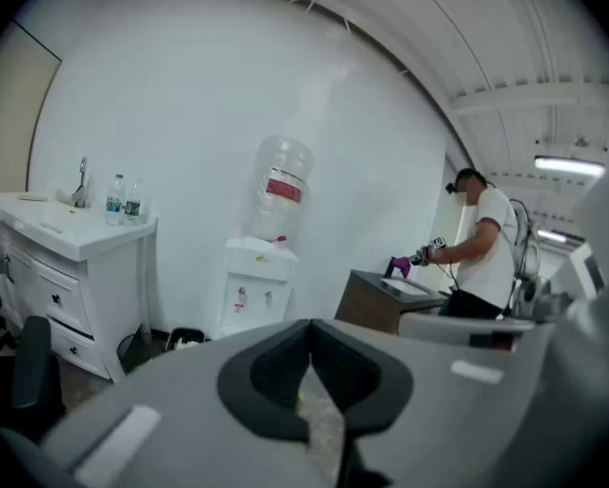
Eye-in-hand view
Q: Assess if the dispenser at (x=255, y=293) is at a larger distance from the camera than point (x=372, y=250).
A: no
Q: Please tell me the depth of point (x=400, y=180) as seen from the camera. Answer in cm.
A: 110.3cm
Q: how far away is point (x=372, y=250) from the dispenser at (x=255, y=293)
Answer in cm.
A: 90.0cm
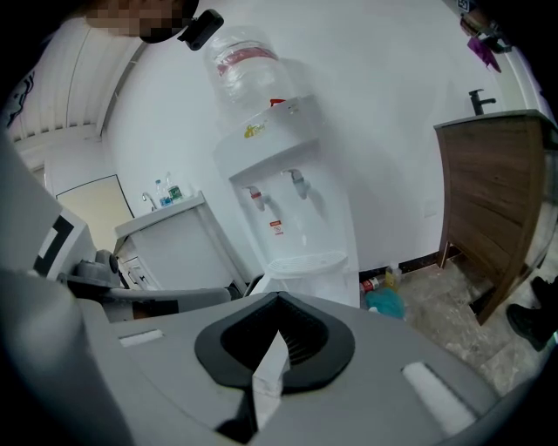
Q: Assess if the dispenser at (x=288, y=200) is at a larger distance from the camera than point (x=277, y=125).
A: yes
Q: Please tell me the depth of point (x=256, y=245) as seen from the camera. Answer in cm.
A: 39.5cm
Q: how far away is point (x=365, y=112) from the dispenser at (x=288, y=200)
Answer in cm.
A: 45.8cm
